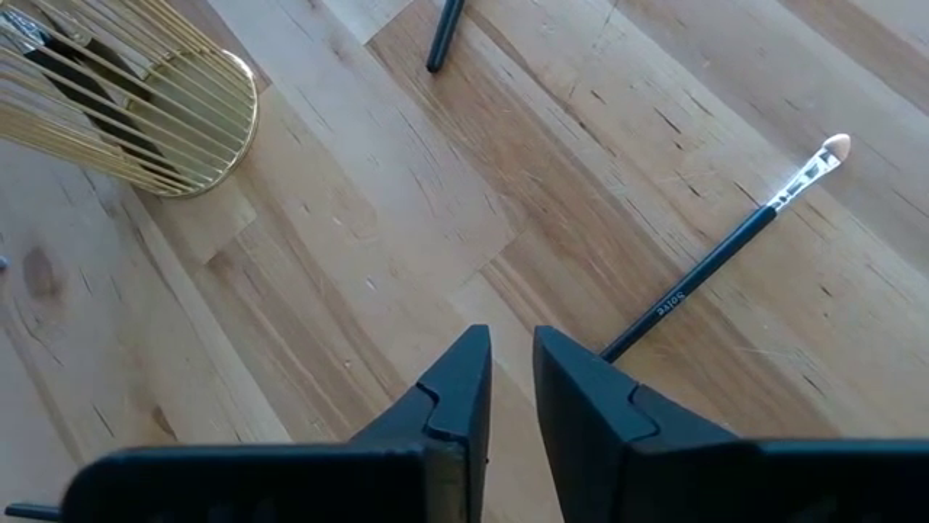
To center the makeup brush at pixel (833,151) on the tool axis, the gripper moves 124 millimeters right and 33 millimeters up.
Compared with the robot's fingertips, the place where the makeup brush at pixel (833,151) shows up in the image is higher.
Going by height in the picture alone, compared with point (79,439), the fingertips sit higher.
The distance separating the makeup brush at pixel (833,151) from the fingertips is 152 millimeters.
